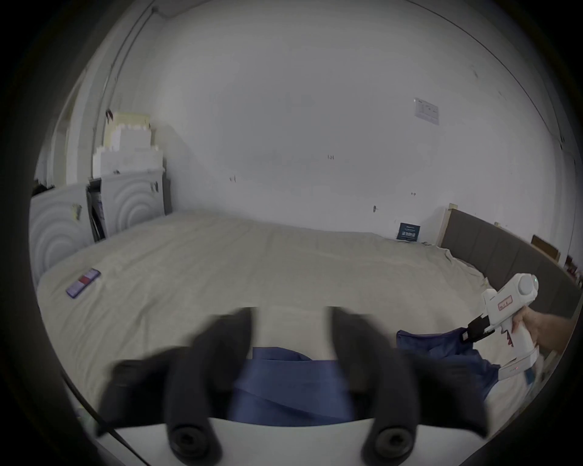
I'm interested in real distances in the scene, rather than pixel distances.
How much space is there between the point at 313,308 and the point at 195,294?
31.5 cm

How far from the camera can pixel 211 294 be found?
406mm

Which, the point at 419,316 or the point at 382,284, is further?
the point at 382,284

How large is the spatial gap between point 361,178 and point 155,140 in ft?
5.608

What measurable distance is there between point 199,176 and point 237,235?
0.693 metres

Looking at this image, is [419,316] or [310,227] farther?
[310,227]

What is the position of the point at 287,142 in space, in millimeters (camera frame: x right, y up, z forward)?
(-30, 568, 975)

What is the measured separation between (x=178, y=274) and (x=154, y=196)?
936 mm

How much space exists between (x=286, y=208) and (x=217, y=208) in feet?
1.681

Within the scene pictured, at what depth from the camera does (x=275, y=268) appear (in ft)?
1.874

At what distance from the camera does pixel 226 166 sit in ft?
3.524

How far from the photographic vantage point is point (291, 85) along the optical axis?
83.9 centimetres

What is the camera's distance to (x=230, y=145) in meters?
1.023

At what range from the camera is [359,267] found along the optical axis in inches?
24.68

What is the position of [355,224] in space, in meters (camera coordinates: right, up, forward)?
(0.414, 0.062, 1.078)

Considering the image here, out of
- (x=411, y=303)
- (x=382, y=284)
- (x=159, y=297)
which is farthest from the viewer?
(x=382, y=284)

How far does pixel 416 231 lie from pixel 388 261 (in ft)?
1.914

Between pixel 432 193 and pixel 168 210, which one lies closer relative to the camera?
pixel 432 193

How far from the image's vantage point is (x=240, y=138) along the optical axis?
1001 mm

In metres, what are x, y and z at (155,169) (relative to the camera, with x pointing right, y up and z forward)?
(-1.001, 0.466, 0.937)

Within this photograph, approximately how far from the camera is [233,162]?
1059 millimetres

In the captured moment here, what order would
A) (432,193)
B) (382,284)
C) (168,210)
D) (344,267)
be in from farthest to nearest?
1. (168,210)
2. (432,193)
3. (344,267)
4. (382,284)

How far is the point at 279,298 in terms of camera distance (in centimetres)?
43.4
